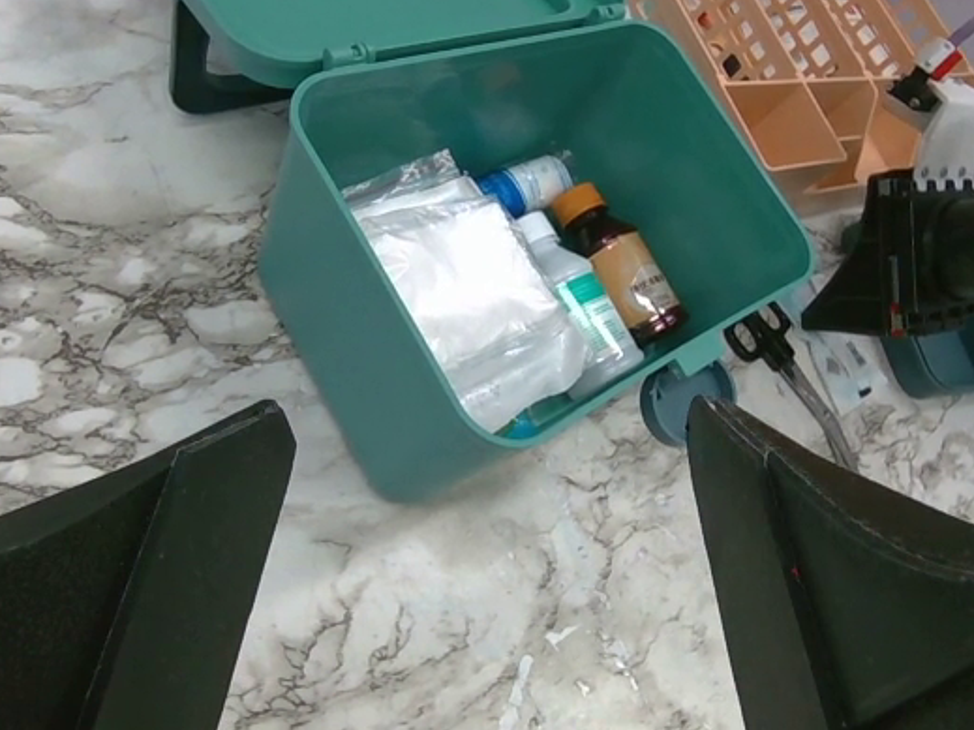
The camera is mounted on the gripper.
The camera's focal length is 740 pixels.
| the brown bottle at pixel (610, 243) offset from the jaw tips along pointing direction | 22 centimetres. |
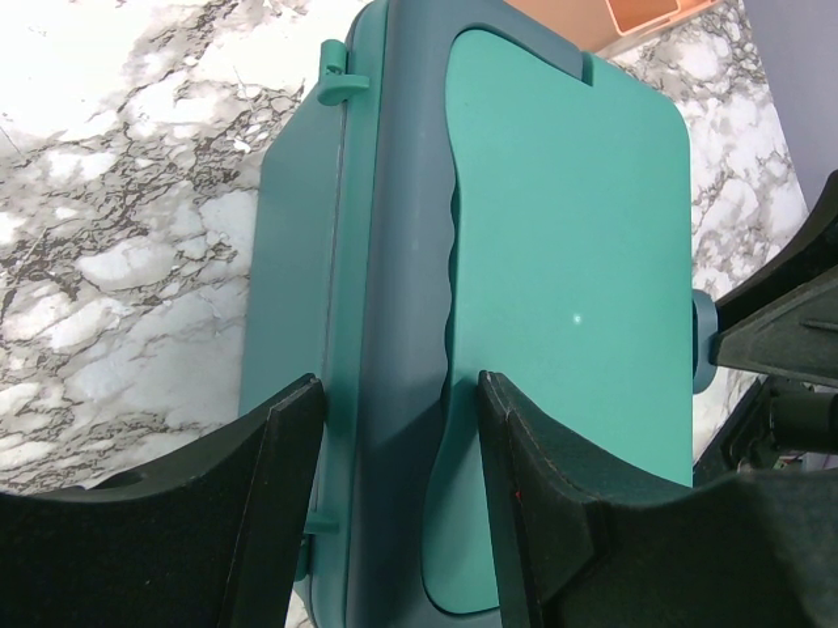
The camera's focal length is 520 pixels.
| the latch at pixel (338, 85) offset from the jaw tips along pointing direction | 7 centimetres. |
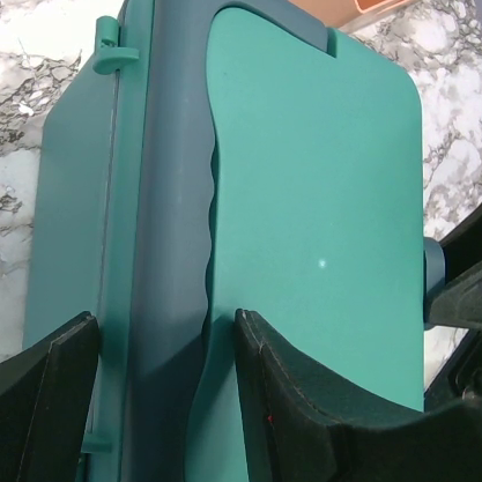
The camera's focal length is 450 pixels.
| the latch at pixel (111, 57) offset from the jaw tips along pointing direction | 7 centimetres. |
